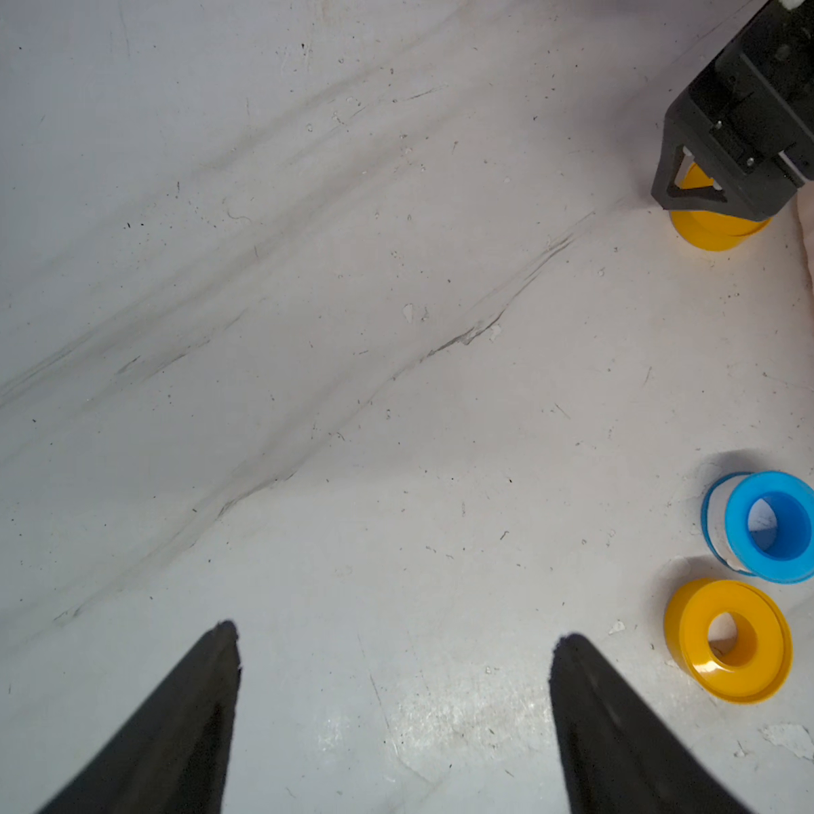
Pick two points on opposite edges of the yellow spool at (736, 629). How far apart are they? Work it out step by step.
Physical span ≈ 5.6 cm
Opposite edges: (693, 677), (768, 596)
Span in the image = √((768 - 693)² + (677 - 596)²) = 110 px
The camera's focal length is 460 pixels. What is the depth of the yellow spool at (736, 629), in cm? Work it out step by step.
Distance = focal length × physical span / span in the image = 460 × 5.6 / 110 = 23.4 cm
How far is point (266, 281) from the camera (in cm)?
29.7
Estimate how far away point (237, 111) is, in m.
0.319
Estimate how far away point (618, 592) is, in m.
0.256
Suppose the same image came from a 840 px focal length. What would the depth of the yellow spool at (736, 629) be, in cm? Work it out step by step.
Distance = focal length × physical span / span in the image = 840 × 5.6 / 110 = 42.8 cm
